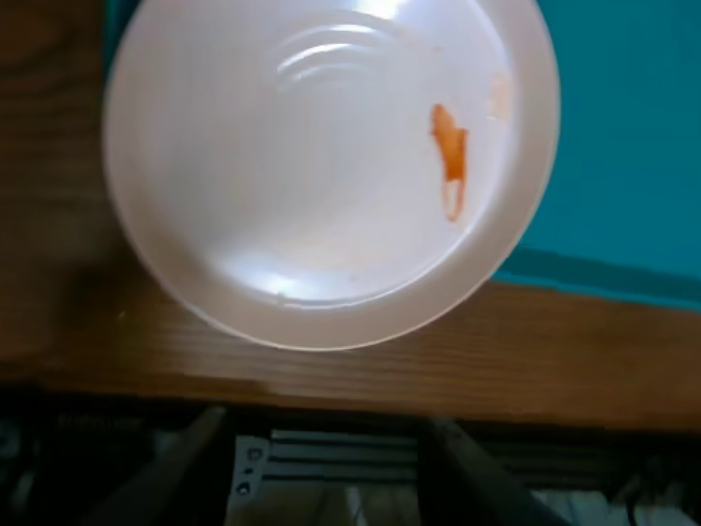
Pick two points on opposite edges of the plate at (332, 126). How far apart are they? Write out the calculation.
Actual size ≈ 19.6 cm
Edges: (107, 175), (548, 175)
Size in the image = 548 − 107 = 441 px
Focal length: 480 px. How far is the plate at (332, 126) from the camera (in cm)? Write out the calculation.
Depth = focal length × actual size / size in the image = 480 × 19.6 / 441 = 21.3 cm
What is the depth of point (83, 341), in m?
0.254
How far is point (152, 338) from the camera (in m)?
0.260
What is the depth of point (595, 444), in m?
0.367
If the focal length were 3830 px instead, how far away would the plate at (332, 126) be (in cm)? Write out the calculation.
Depth = focal length × actual size / size in the image = 3830 × 19.6 / 441 = 170.2 cm
